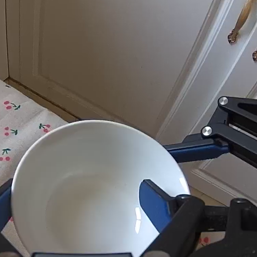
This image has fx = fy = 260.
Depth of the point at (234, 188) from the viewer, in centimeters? I'd say 70.7 cm.
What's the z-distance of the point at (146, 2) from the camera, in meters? Maybe 0.491 m.
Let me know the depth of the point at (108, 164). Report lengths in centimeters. 17.5 cm or so.
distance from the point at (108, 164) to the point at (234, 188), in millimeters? I'd say 649 mm.
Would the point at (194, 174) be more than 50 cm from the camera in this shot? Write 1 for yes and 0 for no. 1
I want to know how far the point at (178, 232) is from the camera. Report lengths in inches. 3.0 in or so.
